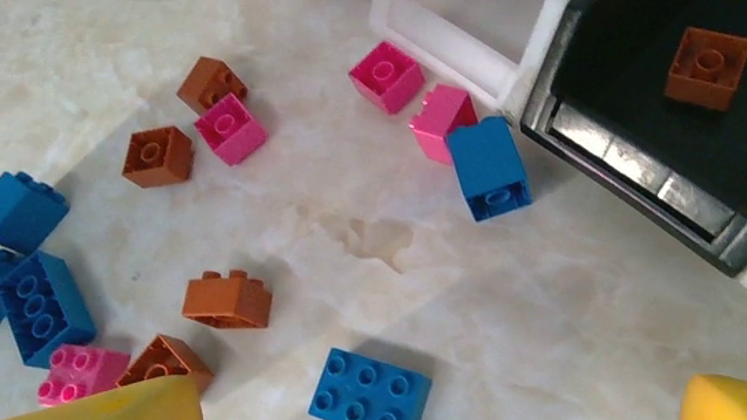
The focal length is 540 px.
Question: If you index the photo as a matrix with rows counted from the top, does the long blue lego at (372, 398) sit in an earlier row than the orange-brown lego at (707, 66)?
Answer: no

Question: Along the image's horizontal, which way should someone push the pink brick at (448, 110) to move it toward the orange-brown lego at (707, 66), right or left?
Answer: right

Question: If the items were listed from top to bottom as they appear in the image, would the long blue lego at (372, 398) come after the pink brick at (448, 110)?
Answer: yes

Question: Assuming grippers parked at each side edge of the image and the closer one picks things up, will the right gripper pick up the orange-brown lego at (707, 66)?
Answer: yes

